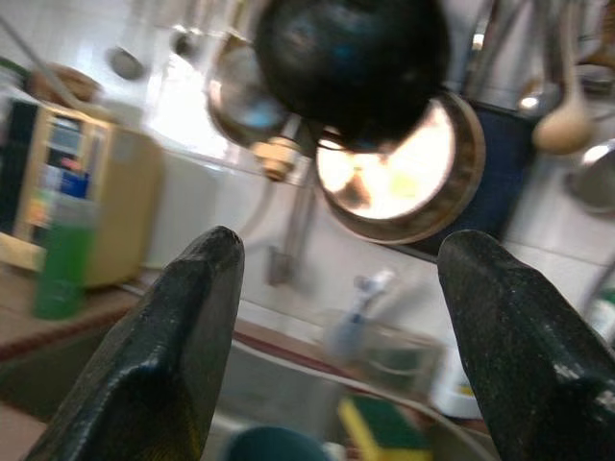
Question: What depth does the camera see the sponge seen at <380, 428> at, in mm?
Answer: 439 millimetres

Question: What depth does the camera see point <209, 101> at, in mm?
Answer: 616 millimetres

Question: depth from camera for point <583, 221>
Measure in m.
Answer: 0.617 metres

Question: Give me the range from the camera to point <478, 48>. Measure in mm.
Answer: 623 millimetres

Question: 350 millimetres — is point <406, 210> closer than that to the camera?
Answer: no

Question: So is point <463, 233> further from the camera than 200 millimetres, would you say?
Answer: no

